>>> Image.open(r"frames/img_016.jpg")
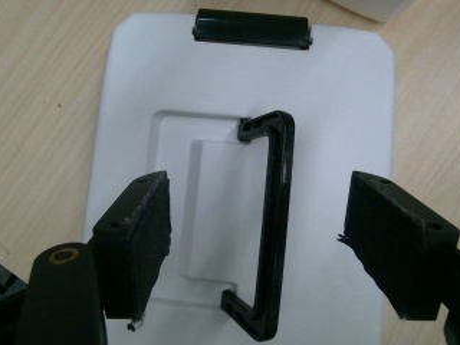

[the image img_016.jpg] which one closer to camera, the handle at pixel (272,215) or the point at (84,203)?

The handle at pixel (272,215), it seems.

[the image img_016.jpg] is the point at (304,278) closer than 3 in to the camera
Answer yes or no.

no

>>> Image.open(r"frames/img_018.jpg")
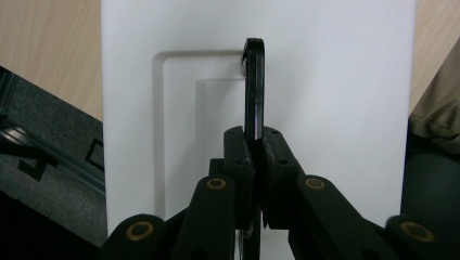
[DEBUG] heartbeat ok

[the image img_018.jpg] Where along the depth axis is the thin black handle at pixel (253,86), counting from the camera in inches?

The camera is 3.7 in from the thin black handle at pixel (253,86).

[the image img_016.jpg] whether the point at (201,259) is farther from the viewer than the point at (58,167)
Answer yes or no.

no

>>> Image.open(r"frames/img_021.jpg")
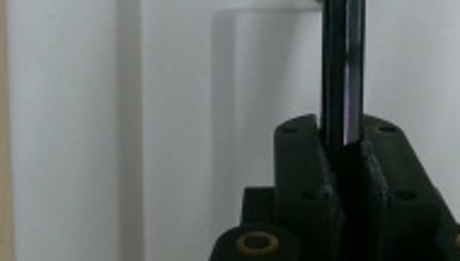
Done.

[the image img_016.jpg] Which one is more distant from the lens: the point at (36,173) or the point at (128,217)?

the point at (36,173)

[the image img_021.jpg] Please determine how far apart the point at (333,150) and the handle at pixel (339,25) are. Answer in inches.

Just about 0.9 in.

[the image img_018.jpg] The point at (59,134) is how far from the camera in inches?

Somewhere near 44.8 in.

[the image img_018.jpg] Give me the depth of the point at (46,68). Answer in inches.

Roughly 13.3 in.

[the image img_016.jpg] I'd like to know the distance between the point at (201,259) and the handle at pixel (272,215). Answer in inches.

Close to 2.5 in.

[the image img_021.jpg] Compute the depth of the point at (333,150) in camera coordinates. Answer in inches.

Maybe 3.9 in.

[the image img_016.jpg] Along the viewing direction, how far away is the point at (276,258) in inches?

It's roughly 5.3 in from the lens.

